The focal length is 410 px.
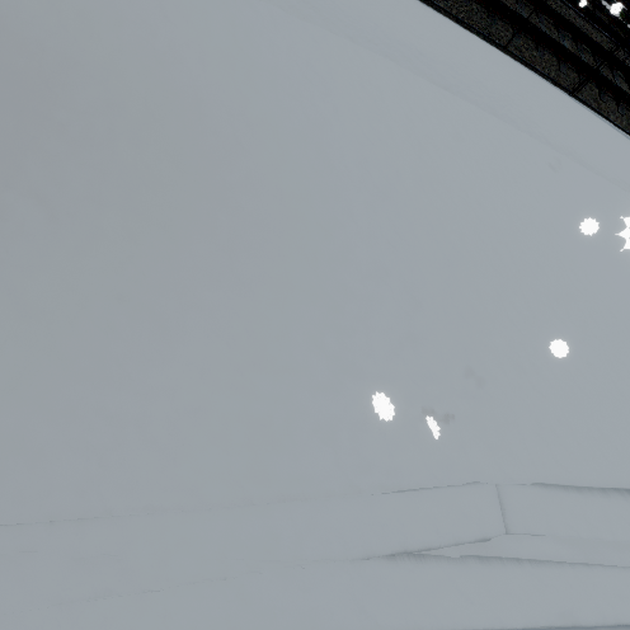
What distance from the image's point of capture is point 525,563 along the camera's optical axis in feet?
8.35

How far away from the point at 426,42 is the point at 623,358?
5.38m

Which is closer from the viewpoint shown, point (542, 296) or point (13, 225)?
point (13, 225)

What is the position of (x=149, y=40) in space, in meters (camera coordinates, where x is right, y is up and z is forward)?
(-1.33, 2.22, 3.48)

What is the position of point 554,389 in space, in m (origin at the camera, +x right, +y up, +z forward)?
(2.15, -0.67, 3.48)

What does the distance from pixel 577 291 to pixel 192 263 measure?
13.7ft

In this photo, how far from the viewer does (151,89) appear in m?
3.23

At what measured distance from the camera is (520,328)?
3709mm

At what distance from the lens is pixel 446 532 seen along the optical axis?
7.89 feet

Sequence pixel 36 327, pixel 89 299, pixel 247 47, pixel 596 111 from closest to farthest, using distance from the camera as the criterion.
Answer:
pixel 36 327 < pixel 89 299 < pixel 247 47 < pixel 596 111

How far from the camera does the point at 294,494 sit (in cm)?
220

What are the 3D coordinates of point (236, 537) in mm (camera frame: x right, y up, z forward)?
(-378, -1101, 1985)

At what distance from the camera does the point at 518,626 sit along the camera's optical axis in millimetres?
2306

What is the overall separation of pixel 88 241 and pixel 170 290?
1.72 ft

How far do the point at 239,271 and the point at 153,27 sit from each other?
2401 millimetres

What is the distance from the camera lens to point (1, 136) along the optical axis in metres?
2.55

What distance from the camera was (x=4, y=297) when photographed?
6.99 feet

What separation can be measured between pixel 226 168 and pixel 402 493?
2.60 meters

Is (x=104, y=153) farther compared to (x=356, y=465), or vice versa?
(x=104, y=153)

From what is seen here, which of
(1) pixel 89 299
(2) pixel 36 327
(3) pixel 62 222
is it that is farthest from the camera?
(3) pixel 62 222

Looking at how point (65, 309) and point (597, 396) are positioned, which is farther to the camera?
point (597, 396)

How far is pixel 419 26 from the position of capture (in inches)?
259

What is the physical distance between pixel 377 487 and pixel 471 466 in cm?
79
